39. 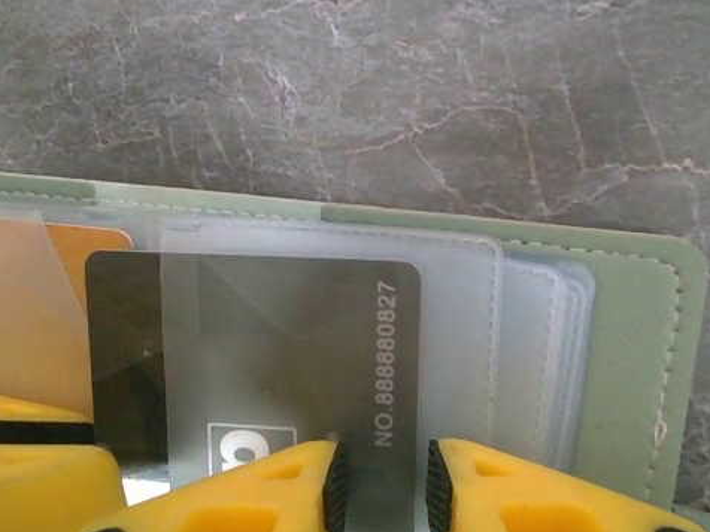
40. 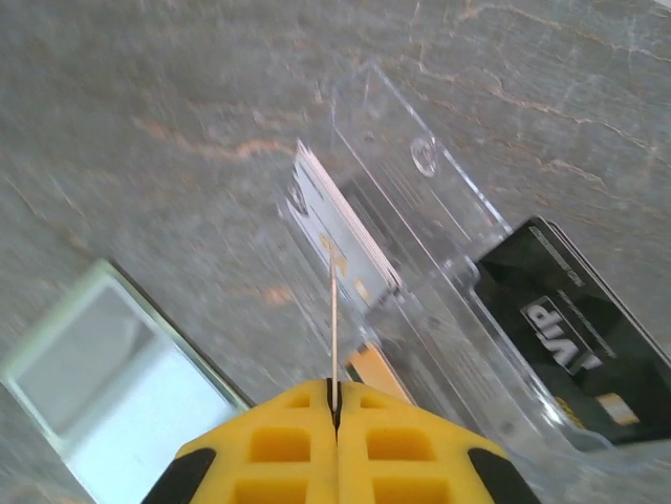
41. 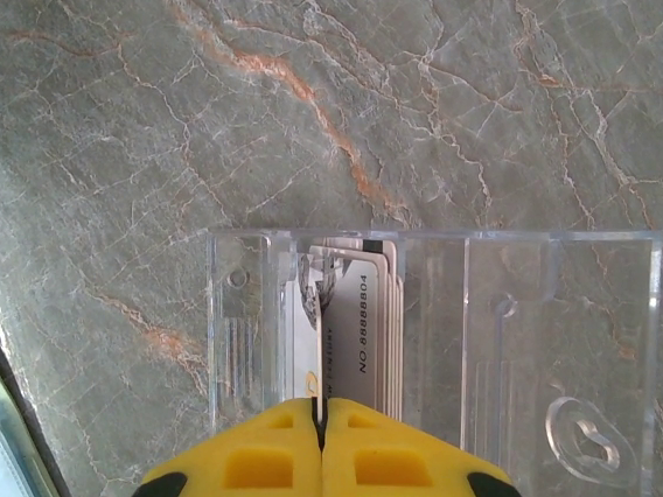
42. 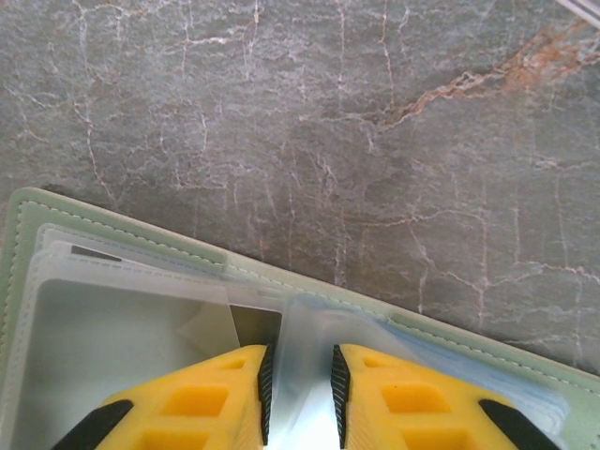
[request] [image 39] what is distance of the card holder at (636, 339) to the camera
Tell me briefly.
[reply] 8.4 centimeters from the camera.
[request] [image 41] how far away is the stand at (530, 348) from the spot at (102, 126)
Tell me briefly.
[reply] They're about 19.4 centimeters apart.
